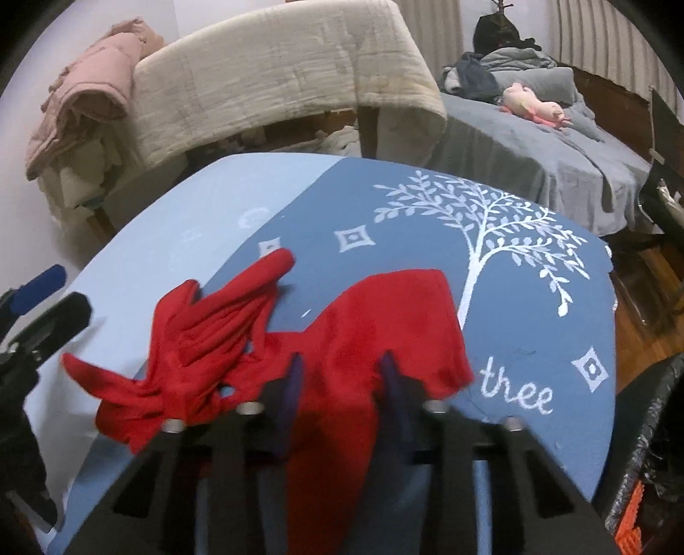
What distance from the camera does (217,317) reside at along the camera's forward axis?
0.125 meters

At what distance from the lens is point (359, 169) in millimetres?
265

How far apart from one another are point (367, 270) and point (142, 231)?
305mm

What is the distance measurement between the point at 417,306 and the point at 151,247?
10.84 inches

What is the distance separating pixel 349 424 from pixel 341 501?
37 millimetres

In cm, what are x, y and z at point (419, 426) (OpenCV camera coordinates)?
(2.4, 4.2, 7.1)

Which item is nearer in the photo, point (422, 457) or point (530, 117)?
point (422, 457)

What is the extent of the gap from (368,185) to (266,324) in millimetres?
168

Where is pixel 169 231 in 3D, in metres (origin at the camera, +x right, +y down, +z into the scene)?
(-0.197, -0.068, 0.248)

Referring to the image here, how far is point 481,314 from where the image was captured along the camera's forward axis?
13.7 centimetres

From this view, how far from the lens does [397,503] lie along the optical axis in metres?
0.082

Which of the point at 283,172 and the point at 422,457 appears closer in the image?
the point at 422,457

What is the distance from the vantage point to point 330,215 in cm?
21.5

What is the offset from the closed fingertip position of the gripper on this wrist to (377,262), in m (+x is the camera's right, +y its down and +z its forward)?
(0.022, -0.056, 0.044)

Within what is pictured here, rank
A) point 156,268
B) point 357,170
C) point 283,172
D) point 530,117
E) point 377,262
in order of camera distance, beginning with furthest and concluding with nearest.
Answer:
point 530,117 > point 283,172 > point 357,170 > point 156,268 > point 377,262

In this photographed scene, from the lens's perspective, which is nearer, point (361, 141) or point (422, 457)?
point (422, 457)

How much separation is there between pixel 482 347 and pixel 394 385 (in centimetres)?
6.4

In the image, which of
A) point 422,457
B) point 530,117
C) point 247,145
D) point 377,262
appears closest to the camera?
point 422,457

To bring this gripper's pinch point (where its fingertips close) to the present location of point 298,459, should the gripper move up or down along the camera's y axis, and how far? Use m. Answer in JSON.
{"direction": "down", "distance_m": 0.037}

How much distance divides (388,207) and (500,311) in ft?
0.416

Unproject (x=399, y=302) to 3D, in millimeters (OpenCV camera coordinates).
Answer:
(30, 6, 134)

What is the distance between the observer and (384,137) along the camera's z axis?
50.4 centimetres

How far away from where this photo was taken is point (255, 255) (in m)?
0.193

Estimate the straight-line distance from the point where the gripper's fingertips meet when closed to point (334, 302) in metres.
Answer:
0.032

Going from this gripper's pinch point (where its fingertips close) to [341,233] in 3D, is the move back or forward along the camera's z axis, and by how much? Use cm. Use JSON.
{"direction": "forward", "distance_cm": 6.8}

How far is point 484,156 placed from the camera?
63.9cm

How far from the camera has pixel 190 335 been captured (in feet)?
0.388
